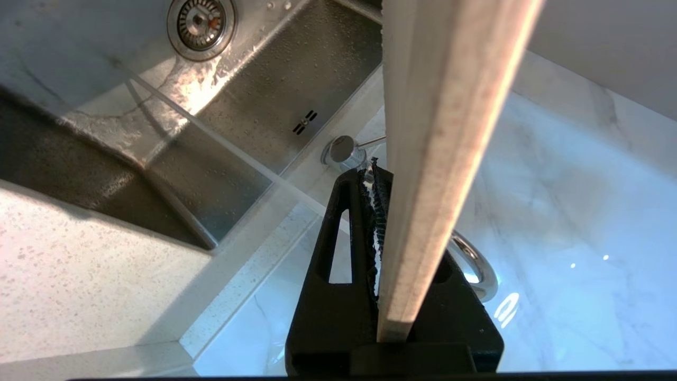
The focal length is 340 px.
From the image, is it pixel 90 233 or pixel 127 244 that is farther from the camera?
pixel 127 244

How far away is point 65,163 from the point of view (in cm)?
38.1

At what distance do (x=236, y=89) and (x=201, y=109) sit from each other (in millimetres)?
70

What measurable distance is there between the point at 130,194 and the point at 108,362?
0.207 m

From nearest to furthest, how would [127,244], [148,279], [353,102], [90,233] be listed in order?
[90,233] → [127,244] → [148,279] → [353,102]

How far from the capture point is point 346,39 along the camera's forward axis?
61.0cm

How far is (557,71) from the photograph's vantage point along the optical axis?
25.61 inches

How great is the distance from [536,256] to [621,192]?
0.186 m

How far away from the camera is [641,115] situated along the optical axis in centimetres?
60.2

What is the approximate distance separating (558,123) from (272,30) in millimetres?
544

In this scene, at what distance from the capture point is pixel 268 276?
0.585 m

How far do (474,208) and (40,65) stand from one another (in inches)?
24.48

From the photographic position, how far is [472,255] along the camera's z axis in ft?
1.539

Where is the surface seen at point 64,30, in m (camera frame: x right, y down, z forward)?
(-0.306, -0.178, 0.377)

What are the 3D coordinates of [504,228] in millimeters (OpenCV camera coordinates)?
(273, 61, 565)

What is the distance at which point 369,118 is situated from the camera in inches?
24.05

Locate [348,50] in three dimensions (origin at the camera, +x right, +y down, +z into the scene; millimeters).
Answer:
(15, -250, 603)

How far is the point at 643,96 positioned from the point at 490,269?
0.462m

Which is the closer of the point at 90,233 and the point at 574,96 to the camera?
the point at 90,233

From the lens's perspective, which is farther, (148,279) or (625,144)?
(625,144)

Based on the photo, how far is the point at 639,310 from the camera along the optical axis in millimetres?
503

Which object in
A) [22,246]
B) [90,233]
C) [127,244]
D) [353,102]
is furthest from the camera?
[353,102]

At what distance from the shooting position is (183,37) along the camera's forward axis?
49.4 cm
